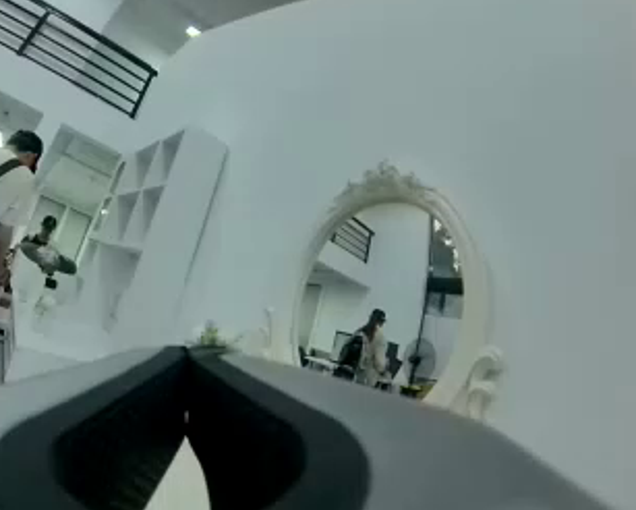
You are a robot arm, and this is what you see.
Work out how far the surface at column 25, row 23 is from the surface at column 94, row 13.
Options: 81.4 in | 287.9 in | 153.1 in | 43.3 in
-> 43.3 in
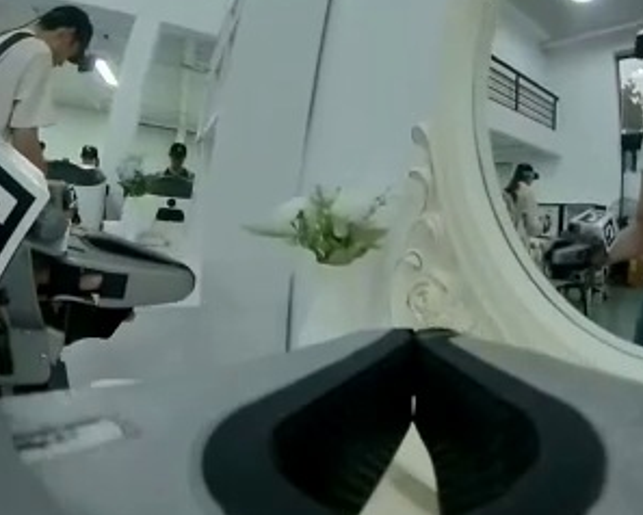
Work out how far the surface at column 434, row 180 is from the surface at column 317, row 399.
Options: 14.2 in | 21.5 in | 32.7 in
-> 14.2 in
